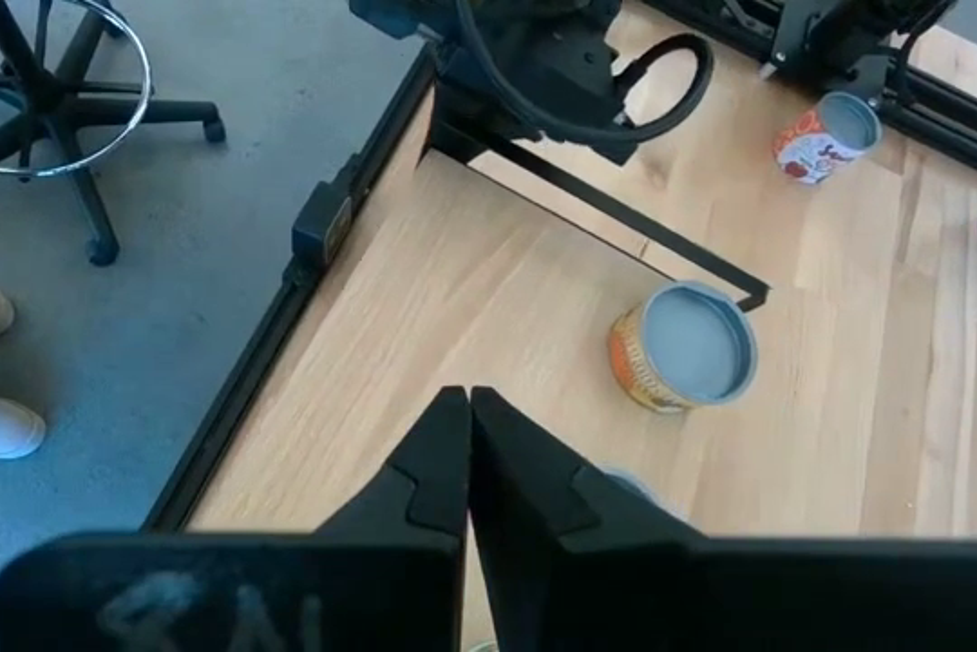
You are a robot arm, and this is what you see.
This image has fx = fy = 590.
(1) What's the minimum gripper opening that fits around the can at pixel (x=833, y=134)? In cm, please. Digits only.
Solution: 5.9
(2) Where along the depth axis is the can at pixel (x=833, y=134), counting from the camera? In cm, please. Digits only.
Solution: 53.3
